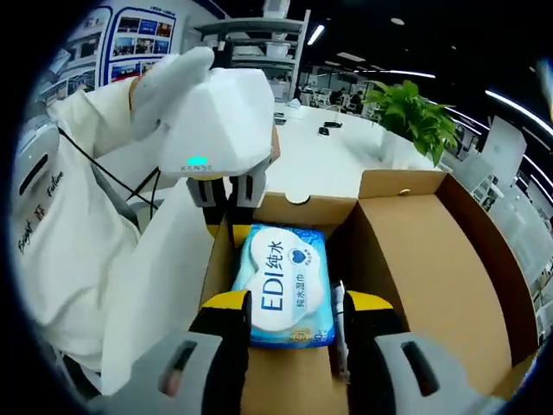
[request] Please tell me the depth of the spot at [175, 111] as seen from the camera. (in m)
[reply] 0.063 m
[request] Report the depth value at the spot at [353, 109]. (in m)
[reply] 4.469 m
[request] In this picture, how far from the camera is the spot at [242, 285] in m?
[reply] 0.153 m
[request] Compare the depth of the spot at [308, 107] and the spot at [162, 262]; which is closer to the camera?
[reply] The spot at [162, 262]
[request] Compare the spot at [331, 62] with the spot at [288, 160]: which one is closer to the camera?
[reply] The spot at [288, 160]
